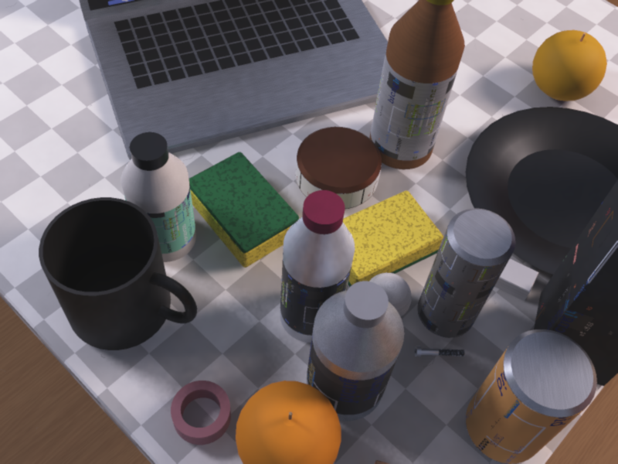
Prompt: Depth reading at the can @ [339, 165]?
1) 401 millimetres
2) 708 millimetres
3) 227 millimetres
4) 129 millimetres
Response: 2) 708 millimetres

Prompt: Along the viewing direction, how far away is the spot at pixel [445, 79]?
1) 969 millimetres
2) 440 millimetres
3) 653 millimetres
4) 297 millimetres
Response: 3) 653 millimetres

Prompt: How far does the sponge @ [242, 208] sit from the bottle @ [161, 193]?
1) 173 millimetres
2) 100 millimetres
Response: 2) 100 millimetres

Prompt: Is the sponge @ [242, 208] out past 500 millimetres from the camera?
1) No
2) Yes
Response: 2) Yes

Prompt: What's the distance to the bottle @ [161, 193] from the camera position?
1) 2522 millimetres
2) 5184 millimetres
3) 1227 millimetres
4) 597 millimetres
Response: 4) 597 millimetres

